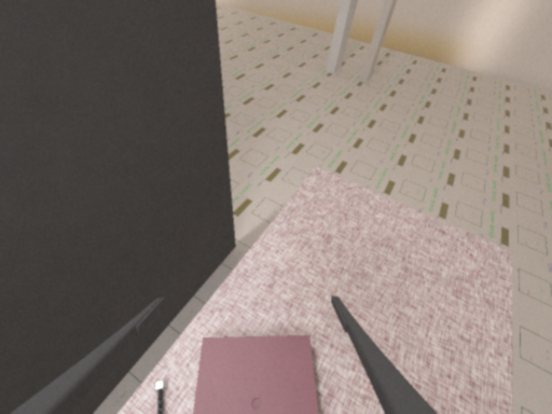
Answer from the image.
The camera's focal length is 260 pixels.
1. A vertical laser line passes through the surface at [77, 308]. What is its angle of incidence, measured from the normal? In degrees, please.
90
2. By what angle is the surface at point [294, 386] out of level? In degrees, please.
0
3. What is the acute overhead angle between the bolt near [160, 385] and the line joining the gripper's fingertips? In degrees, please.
75
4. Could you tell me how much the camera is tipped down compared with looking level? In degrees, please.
49
